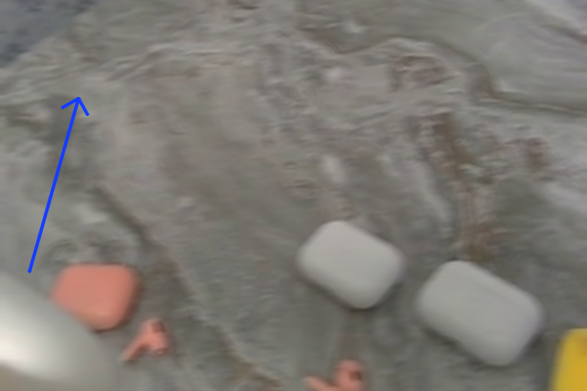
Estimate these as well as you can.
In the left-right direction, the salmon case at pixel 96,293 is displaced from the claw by 93 millimeters to the left.
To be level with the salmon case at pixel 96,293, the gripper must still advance 261 millimeters.
